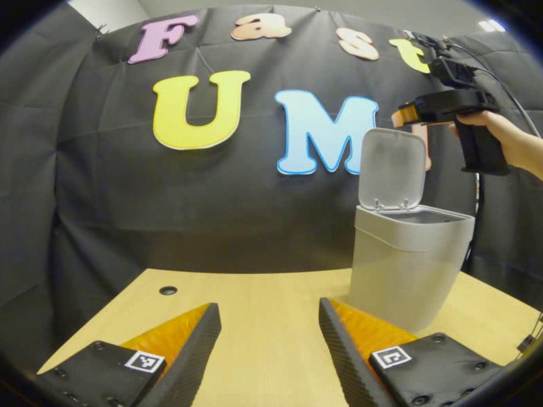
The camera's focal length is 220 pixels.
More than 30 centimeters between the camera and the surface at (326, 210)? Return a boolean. true
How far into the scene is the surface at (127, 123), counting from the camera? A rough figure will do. about 65 centimeters
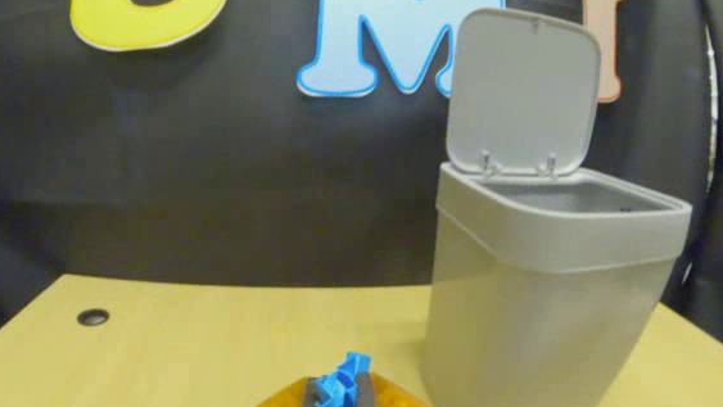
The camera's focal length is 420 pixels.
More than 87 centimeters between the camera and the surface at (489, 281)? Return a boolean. false
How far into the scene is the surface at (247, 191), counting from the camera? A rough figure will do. about 69 centimeters
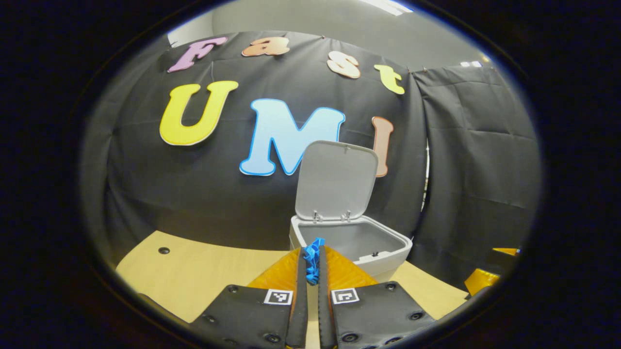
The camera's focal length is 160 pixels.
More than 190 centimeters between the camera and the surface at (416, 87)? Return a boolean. false
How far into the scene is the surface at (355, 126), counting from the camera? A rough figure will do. about 67 centimeters
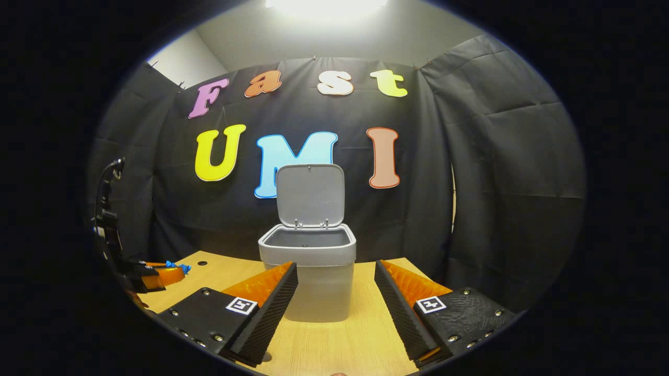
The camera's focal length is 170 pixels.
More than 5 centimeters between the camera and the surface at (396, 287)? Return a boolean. true
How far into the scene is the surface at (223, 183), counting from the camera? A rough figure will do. about 63 centimeters
